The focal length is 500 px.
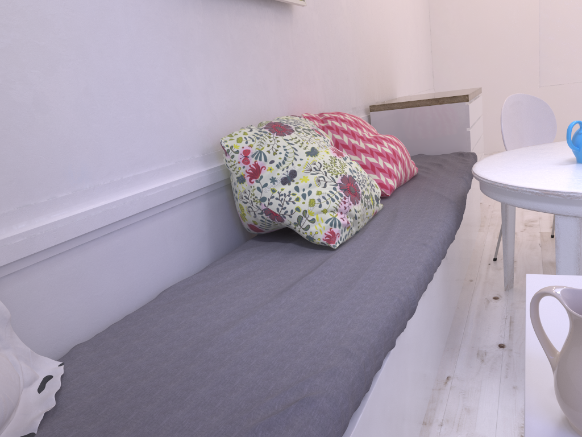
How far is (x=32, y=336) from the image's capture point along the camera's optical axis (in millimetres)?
1166

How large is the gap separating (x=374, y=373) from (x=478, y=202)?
2.41m

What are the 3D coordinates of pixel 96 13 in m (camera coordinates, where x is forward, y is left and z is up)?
(1.35, 0.52, 0.55)

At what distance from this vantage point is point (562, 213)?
1475 mm

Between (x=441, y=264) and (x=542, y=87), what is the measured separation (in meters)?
4.71

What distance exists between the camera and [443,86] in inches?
239

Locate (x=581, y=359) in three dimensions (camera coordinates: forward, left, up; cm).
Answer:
(50, -29, -14)

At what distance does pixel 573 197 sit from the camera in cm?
142

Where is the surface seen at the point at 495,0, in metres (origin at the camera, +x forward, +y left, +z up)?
(5.62, -2.28, 2.42)

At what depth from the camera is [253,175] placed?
5.65 feet

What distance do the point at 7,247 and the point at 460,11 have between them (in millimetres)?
5883

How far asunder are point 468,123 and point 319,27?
1.18m

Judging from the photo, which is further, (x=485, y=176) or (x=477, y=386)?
(x=485, y=176)

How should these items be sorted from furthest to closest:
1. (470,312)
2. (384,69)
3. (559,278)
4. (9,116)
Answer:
(384,69) → (470,312) → (9,116) → (559,278)

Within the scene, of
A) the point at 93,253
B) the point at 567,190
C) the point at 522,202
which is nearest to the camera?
the point at 93,253

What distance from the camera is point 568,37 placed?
218 inches

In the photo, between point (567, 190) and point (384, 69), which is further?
point (384, 69)

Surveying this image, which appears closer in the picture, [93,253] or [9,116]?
[9,116]

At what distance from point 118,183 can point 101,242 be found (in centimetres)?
17

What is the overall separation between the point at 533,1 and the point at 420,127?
323 centimetres

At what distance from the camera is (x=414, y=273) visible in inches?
54.7

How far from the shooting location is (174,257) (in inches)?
64.2

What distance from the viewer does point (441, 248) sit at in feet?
5.34
